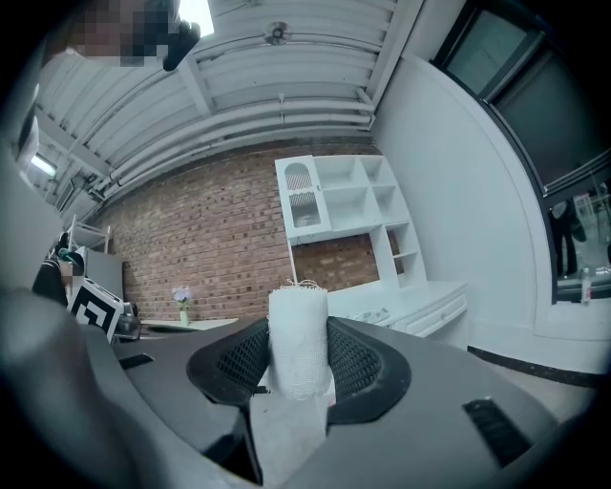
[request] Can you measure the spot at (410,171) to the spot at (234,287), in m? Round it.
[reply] 1.92 m
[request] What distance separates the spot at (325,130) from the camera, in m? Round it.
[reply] 1.43 m
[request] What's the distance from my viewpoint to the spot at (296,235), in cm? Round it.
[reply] 91 cm
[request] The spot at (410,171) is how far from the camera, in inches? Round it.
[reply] 43 in
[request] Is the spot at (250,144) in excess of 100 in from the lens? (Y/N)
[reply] N
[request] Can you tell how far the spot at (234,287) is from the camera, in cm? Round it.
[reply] 112 cm
